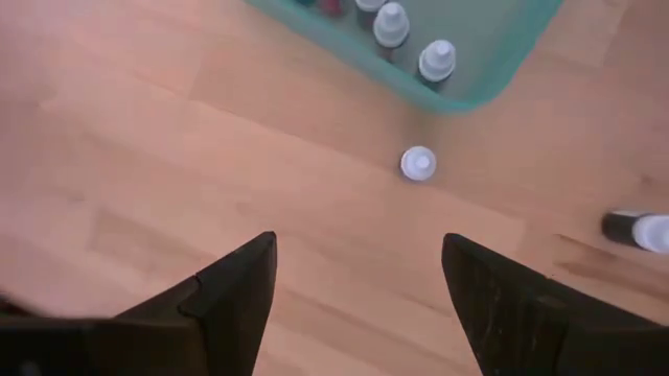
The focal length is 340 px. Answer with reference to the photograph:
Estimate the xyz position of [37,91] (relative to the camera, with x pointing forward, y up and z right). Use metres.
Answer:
(0.244, 0.070, -0.214)

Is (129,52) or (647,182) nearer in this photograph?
(647,182)

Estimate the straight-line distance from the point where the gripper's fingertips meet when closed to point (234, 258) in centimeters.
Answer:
4.5

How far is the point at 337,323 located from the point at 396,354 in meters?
0.041

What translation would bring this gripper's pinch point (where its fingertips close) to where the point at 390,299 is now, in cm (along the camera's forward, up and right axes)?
(10.1, -4.9, 2.2)

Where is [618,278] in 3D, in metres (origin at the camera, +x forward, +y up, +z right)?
(0.190, -0.050, 0.157)

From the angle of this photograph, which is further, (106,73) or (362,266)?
(106,73)

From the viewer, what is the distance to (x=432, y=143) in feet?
0.667

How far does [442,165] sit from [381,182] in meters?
0.037

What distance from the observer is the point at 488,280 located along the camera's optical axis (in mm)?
84

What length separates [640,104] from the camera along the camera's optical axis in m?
0.185

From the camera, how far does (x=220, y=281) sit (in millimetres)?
69

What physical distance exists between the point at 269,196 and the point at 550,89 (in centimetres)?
17.6

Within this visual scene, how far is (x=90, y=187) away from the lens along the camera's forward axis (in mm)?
240

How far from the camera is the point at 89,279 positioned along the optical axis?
0.243 metres

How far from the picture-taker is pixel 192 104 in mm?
226

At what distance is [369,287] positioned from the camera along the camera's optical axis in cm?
21.2

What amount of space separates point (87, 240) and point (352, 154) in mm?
197

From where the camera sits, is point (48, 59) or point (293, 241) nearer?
point (293, 241)

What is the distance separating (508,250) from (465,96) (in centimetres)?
9.2

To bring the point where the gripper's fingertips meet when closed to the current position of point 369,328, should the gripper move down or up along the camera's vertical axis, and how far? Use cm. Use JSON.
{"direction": "down", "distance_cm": 6.8}

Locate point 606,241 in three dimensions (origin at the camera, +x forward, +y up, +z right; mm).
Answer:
(190, -30, 151)

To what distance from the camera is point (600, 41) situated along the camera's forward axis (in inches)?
7.37

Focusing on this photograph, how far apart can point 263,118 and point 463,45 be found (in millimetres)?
127

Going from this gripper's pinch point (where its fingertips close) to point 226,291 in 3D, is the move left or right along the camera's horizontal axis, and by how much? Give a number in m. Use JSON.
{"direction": "left", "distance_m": 0.032}
